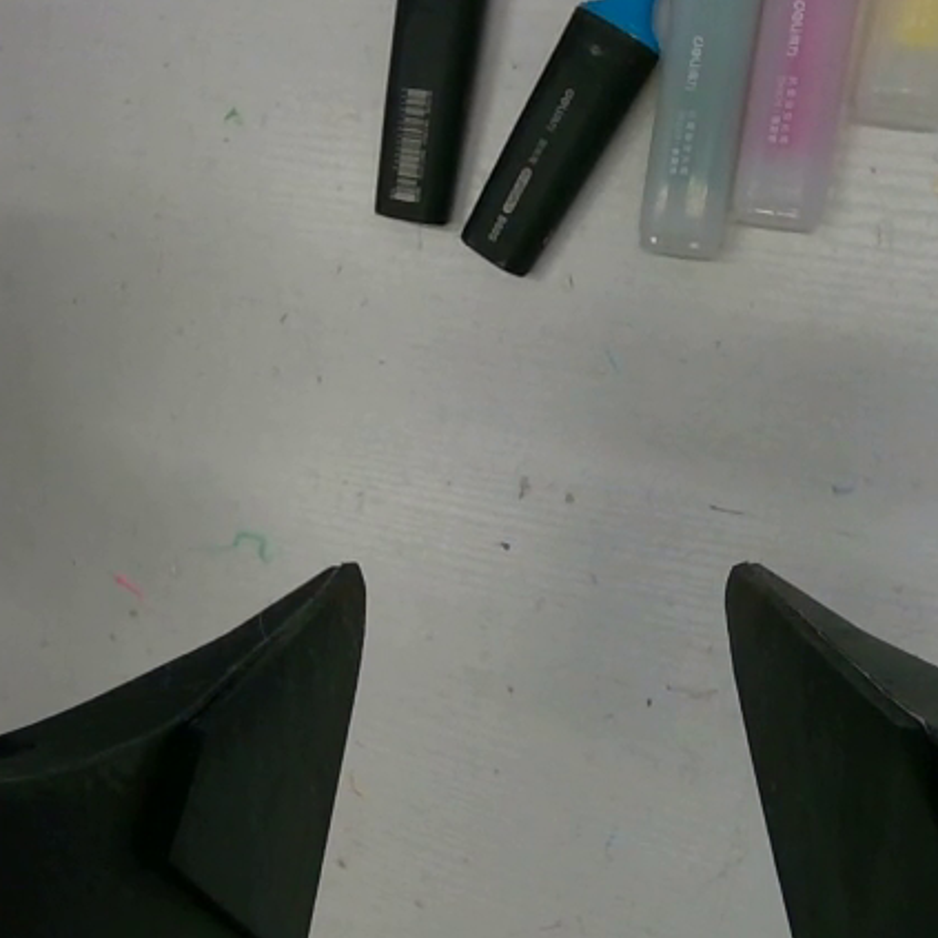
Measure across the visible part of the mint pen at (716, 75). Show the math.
Physical size ≈ 2.2 cm
Edge pixels: (664, 67), (747, 80)
Size in the image = √((747 − 664)² + (80 − 67)²) = 84 px
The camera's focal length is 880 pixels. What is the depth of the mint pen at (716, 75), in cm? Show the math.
Depth = focal length × physical size ÷ size in the image = 880 × 2.2 ÷ 84 = 23.0 cm
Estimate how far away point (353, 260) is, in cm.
28.3
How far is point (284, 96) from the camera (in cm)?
28.3
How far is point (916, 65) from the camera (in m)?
0.21
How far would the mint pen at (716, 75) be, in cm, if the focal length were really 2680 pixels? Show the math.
Depth = focal length × physical size ÷ size in the image = 2680 × 2.2 ÷ 84 = 70.2 cm
